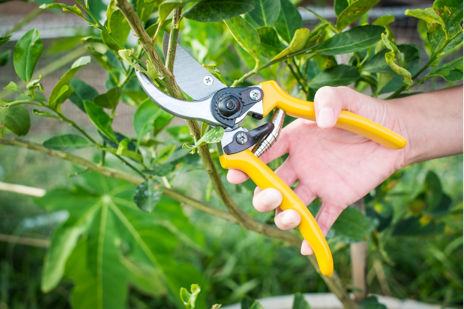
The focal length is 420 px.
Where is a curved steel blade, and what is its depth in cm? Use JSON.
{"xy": [178, 104], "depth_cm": 28.1}
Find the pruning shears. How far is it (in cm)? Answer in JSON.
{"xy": [260, 137], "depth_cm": 31.0}
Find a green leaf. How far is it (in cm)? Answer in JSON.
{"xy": [351, 40], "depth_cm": 30.3}
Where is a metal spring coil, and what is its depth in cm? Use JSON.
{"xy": [271, 135], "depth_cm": 31.1}
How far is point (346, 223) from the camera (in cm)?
37.7
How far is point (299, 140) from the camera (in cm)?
37.8
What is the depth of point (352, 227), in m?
0.373
